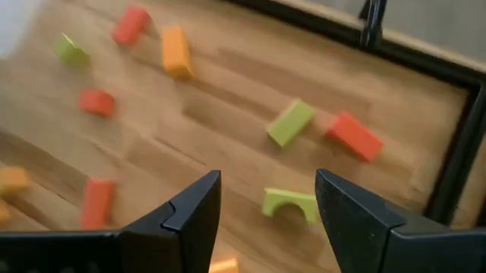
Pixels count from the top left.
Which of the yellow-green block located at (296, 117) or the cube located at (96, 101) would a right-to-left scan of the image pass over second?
the cube
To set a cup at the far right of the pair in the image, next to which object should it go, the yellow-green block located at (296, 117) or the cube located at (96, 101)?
the yellow-green block
